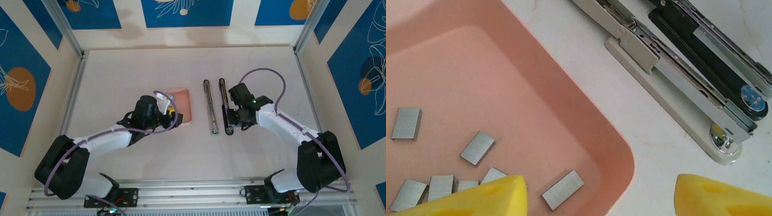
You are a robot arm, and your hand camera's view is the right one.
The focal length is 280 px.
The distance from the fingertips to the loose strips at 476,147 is 11.6 cm.
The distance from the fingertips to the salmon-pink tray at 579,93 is 9.4 cm.
